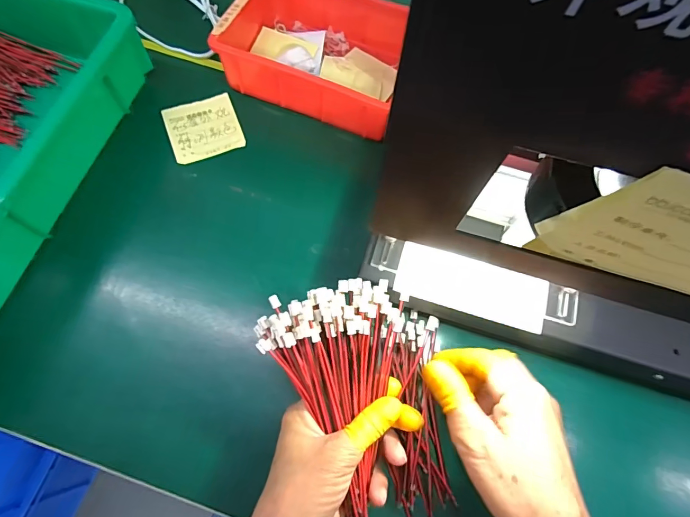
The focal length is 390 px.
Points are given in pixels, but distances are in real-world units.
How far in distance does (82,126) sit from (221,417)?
0.960 feet

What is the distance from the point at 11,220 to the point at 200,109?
0.21m

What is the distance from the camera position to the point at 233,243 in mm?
376

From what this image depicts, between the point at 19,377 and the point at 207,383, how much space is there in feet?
0.55

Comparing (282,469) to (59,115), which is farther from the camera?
(59,115)

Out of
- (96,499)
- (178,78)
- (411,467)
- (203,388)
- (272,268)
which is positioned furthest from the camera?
(96,499)

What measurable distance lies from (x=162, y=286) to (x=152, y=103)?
0.21 meters

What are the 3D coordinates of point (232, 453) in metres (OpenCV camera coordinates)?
(-0.089, 0.153, 0.305)

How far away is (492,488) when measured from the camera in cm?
21.5

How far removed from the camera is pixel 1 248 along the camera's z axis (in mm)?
318

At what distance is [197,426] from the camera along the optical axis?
1.020 ft

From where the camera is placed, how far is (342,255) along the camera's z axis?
1.192ft

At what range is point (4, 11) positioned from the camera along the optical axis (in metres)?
0.43

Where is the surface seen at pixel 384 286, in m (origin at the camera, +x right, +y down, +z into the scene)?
(0.028, 0.020, 0.279)

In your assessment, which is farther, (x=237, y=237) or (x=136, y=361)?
(x=237, y=237)

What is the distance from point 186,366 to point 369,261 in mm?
182

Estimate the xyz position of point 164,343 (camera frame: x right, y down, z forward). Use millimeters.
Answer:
(-157, 74, 337)

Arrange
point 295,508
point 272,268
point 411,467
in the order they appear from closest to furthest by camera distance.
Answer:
point 295,508 < point 411,467 < point 272,268

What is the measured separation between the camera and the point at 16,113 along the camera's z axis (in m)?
0.42

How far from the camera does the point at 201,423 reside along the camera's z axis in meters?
0.31

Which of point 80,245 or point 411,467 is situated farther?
point 80,245

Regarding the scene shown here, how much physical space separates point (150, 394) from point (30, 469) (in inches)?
26.38

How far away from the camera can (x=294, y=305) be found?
0.27 m
